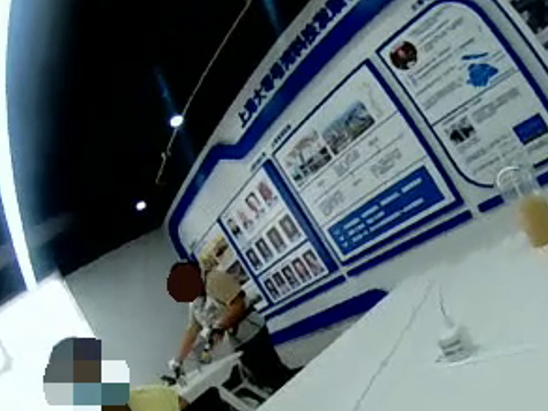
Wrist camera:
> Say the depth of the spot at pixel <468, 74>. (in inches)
74.8 in
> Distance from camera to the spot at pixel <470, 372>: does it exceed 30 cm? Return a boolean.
true
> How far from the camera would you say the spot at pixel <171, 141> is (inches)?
164.6 in
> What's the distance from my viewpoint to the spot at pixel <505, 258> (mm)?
755 mm
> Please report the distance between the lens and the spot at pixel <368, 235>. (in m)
2.778 m
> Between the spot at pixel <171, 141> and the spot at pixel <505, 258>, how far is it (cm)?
387.7 cm
